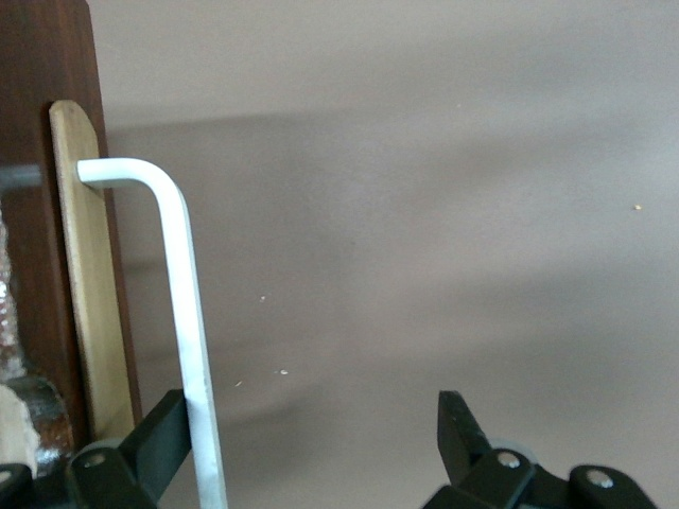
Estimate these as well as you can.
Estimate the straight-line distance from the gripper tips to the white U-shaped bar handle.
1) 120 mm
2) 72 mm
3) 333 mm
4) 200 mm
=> 1)
